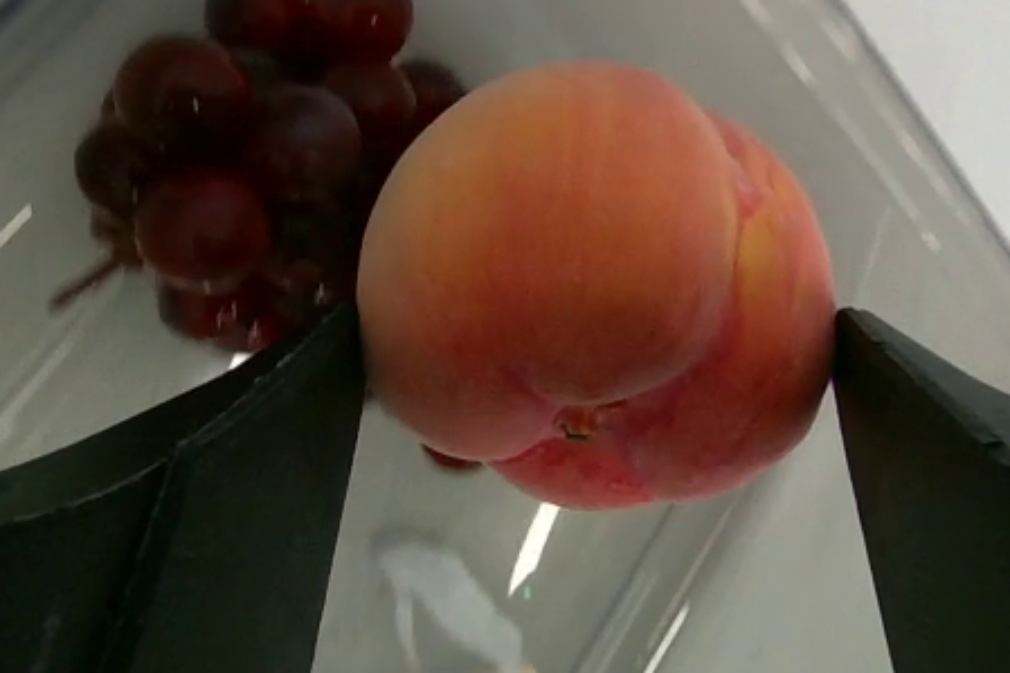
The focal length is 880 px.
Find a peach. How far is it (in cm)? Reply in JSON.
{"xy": [597, 286], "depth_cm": 11.4}
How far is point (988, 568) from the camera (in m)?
0.089
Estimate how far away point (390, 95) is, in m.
0.162
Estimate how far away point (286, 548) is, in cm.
11.0
